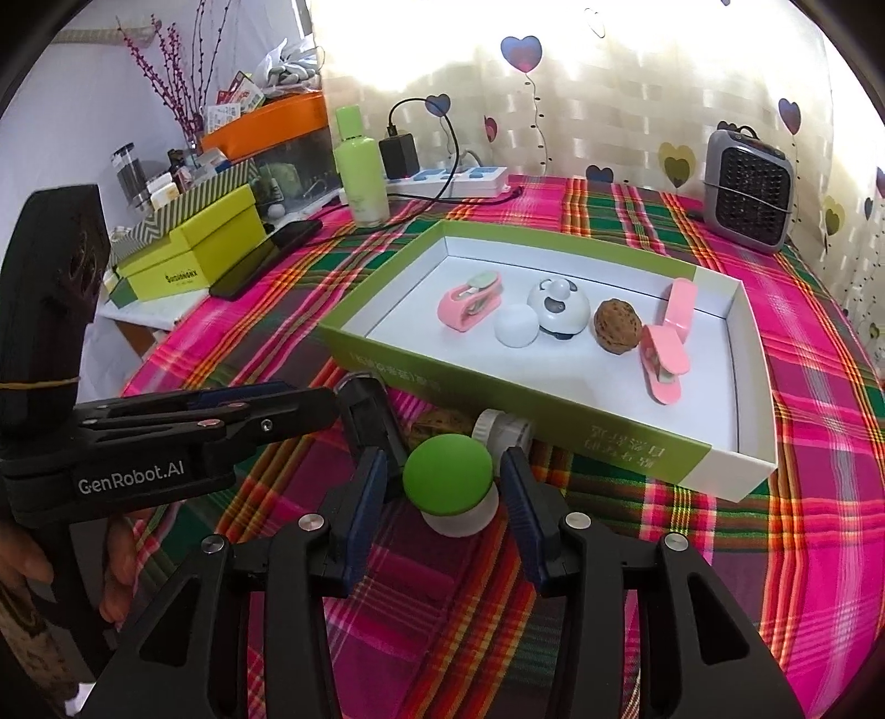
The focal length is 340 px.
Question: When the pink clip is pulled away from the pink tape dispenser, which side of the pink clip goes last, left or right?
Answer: Left

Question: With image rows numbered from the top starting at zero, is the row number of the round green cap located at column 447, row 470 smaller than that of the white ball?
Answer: No

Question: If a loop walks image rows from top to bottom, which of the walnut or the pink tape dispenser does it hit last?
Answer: The walnut

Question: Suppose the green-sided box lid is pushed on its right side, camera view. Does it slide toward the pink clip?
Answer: No

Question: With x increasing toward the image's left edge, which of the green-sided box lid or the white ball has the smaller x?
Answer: The white ball

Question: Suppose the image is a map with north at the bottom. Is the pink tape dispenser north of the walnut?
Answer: No

